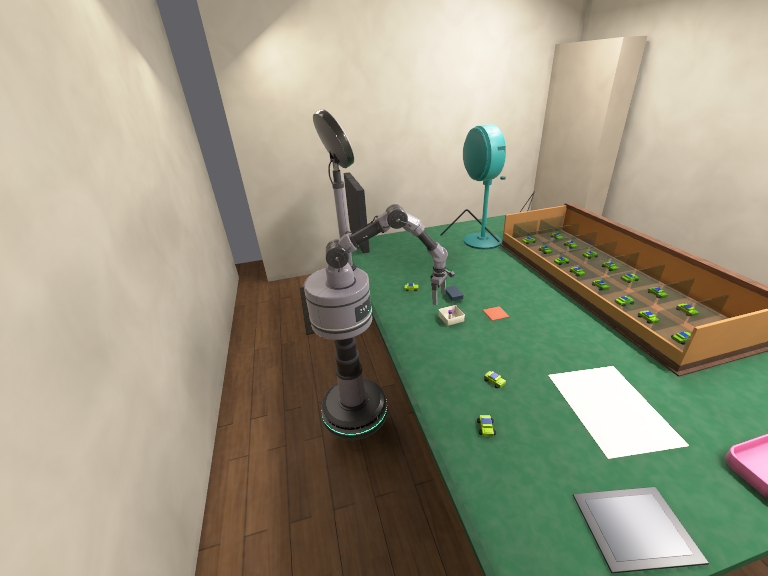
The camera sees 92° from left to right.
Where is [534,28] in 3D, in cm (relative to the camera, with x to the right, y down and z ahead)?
(154.6, -266.5, 378.8)

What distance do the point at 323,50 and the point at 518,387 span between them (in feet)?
11.01

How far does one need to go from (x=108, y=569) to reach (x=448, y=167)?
4182 mm

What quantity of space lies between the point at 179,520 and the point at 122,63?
8.225 ft

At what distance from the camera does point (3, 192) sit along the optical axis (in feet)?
3.52

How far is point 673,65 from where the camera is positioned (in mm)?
3102

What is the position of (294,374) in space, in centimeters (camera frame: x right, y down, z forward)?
(-72.8, 70.4, 300.2)

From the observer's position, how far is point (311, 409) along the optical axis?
268.1cm

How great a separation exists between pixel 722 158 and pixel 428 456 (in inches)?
125.63

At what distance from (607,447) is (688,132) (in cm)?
301.8

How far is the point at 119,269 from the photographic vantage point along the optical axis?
1.66m

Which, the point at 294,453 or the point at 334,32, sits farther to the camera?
the point at 334,32

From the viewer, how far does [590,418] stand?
1.59 metres

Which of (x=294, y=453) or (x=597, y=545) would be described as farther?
(x=294, y=453)

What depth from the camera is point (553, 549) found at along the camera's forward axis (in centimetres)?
117.8

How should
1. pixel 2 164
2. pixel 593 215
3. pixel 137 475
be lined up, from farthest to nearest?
1. pixel 593 215
2. pixel 137 475
3. pixel 2 164

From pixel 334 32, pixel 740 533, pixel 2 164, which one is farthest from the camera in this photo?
pixel 334 32

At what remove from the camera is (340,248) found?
5.805ft

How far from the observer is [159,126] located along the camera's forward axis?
259.1 cm

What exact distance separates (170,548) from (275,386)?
131.9 centimetres

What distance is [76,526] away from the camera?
3.645ft

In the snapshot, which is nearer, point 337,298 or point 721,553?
point 721,553

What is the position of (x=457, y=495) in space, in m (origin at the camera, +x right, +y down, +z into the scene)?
(0.263, 0.741, 1.317)
